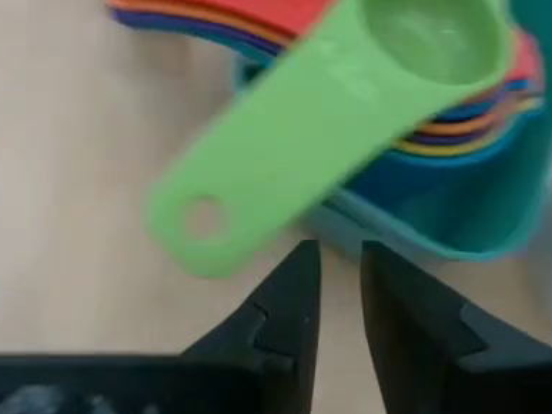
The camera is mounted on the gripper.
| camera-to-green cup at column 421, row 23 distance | 131 mm |
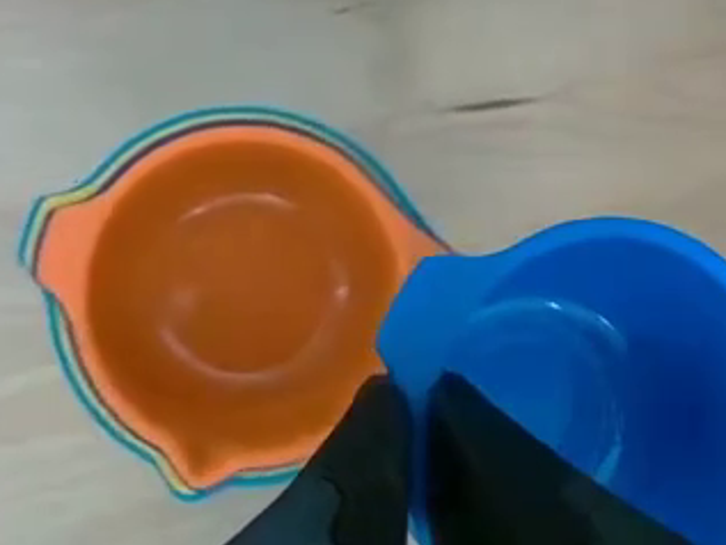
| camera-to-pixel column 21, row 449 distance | 215 mm |
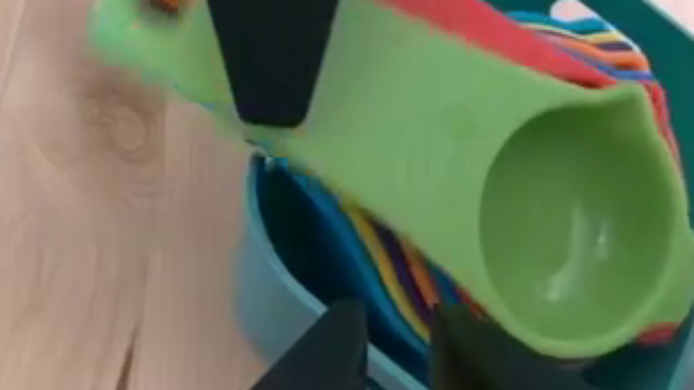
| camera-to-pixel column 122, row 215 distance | 198 mm |
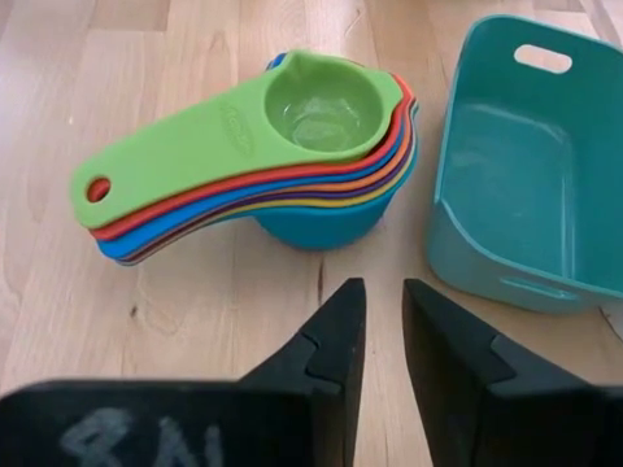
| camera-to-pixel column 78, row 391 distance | 35 mm |
